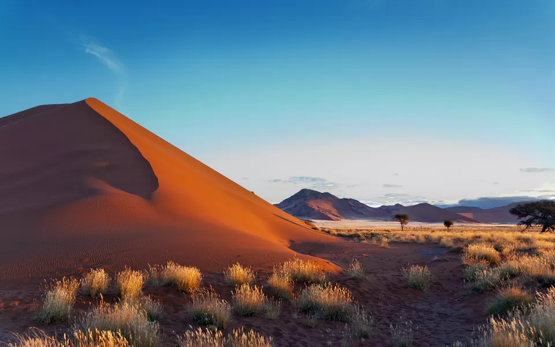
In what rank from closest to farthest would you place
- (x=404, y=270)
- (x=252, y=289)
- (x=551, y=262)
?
(x=252, y=289), (x=551, y=262), (x=404, y=270)

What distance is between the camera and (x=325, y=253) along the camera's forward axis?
73.3 ft

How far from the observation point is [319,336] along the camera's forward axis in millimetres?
6809

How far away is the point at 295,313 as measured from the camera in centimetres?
788

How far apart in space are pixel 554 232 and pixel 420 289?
3725cm

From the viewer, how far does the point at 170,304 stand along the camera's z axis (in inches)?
317

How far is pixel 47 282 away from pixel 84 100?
1134 inches

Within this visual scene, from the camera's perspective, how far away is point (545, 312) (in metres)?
5.70

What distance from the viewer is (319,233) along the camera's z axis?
1312 inches

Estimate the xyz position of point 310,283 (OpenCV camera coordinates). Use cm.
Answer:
(110, 363, 1061)

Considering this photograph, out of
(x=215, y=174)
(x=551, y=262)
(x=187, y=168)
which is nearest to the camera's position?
(x=551, y=262)

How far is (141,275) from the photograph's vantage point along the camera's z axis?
8945 mm

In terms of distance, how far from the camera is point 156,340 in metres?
5.17

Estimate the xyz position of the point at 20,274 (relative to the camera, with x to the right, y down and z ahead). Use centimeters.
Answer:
(-833, 327, 1042)

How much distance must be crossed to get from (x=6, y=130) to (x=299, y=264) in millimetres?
30689

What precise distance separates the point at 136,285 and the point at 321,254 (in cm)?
1494

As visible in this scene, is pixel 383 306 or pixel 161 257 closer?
pixel 383 306

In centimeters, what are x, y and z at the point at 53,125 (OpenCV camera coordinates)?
(-1942, -418, 2788)

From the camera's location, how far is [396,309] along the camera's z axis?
9328mm

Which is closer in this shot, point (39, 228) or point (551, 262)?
point (551, 262)

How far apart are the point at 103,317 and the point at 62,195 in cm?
1509

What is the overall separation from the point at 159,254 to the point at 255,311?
650 cm
